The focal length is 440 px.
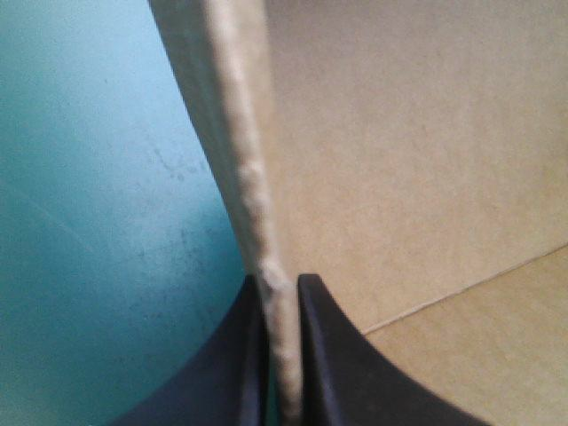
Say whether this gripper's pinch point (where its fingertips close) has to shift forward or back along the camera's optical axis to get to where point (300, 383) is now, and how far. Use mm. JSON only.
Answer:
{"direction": "back", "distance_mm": 25}

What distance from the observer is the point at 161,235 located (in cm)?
33.4

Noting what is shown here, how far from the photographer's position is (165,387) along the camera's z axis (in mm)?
69

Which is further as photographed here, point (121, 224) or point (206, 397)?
point (121, 224)

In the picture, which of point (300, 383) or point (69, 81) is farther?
point (69, 81)

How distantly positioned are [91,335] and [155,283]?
0.177 ft

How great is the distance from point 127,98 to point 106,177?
2.68 inches

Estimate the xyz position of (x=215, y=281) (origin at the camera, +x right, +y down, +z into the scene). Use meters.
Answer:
(-0.050, 0.069, 0.336)

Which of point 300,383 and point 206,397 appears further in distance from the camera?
point 300,383

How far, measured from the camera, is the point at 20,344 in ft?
0.981

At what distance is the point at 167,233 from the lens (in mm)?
335

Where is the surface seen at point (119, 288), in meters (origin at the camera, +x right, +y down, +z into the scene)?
(-0.117, 0.071, 0.320)

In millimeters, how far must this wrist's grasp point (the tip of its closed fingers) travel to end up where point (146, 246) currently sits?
233

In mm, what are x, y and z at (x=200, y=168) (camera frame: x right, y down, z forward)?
(-65, -19, 353)

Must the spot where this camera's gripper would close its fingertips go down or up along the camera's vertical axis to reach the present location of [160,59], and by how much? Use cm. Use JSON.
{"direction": "up", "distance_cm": 14.1}

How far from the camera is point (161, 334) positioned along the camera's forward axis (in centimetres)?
31.9

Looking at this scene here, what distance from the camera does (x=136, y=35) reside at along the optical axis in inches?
14.54

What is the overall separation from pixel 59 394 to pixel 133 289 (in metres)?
0.080

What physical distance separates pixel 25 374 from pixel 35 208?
0.372 feet

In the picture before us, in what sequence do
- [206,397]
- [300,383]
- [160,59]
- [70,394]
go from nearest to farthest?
[206,397], [300,383], [70,394], [160,59]

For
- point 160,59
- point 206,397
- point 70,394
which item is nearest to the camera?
point 206,397

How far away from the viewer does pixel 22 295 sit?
30.6 cm

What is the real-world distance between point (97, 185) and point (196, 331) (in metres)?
0.133

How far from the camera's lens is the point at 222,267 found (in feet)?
1.113

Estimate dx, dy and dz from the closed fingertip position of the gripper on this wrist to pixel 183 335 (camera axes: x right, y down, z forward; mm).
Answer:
(-72, 74, 202)

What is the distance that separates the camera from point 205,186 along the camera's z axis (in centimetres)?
35.0
